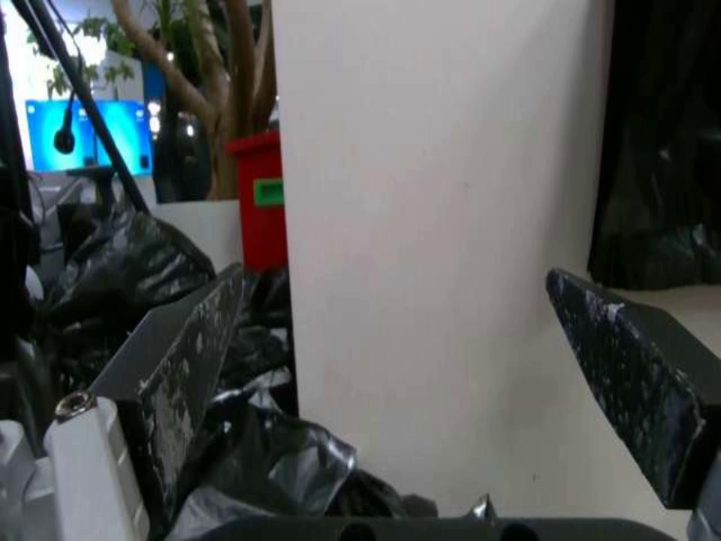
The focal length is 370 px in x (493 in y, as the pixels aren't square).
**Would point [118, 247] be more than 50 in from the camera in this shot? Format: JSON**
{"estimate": false}

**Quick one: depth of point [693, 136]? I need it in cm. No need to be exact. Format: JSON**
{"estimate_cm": 40}

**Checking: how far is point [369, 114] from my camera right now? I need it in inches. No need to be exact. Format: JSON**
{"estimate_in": 21}

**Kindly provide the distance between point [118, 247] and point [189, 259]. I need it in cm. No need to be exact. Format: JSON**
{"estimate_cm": 10}

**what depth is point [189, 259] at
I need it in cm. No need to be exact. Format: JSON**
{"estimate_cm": 60}

